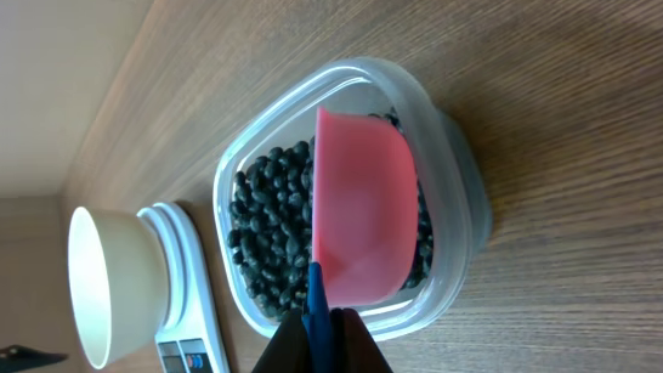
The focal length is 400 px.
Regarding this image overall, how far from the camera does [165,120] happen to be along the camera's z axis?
0.486 meters

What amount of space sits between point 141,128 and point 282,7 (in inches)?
13.37

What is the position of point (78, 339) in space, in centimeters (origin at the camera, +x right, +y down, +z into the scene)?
(-65.7, 39.7, 100.4)

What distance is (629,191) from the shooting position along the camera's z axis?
0.516ft

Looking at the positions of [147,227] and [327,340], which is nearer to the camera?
[327,340]

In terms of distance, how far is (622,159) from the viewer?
15.8 cm

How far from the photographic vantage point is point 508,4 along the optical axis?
0.186 metres

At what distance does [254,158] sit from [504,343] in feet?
0.548

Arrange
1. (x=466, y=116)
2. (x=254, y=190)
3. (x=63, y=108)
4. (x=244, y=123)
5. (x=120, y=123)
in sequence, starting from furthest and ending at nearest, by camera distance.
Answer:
1. (x=63, y=108)
2. (x=120, y=123)
3. (x=244, y=123)
4. (x=254, y=190)
5. (x=466, y=116)

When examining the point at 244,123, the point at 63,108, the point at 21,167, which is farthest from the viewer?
the point at 21,167

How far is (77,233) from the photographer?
17.81 inches

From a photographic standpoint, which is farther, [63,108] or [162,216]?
[63,108]

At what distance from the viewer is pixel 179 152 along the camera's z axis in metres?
0.462

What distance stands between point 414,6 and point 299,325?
0.654 feet

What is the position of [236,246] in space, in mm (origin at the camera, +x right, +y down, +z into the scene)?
(-58, 36, 238)

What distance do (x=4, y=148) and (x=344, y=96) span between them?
861mm

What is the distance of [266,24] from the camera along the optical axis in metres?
0.323

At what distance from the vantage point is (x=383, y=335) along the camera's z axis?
161 mm

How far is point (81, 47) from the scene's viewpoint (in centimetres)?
54.5

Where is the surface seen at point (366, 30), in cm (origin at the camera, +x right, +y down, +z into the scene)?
(2.2, -9.8, 24.8)

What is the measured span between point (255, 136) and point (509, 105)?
0.133 m

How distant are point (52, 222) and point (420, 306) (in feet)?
3.891

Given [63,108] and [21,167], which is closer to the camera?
[63,108]
